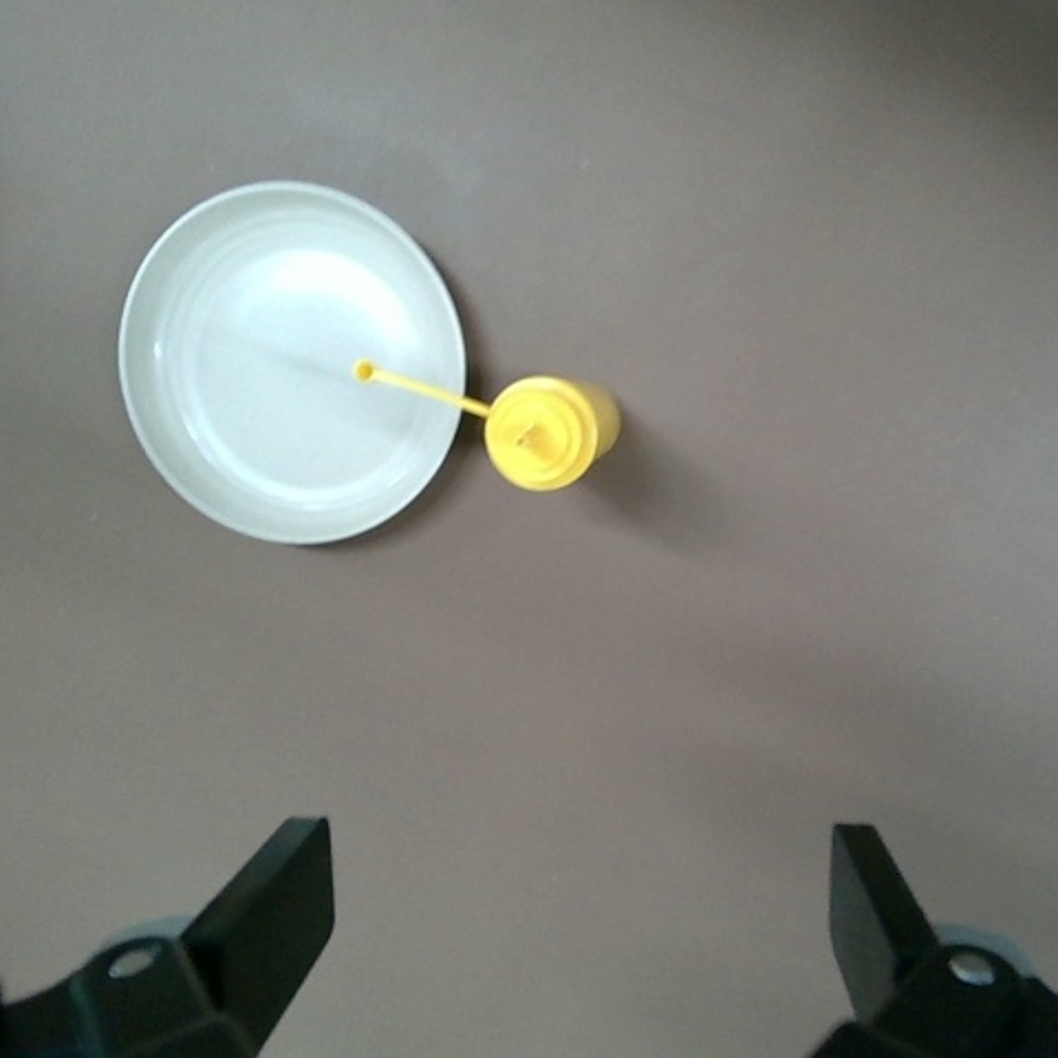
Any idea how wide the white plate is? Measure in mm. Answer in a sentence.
That'd be about 197mm.

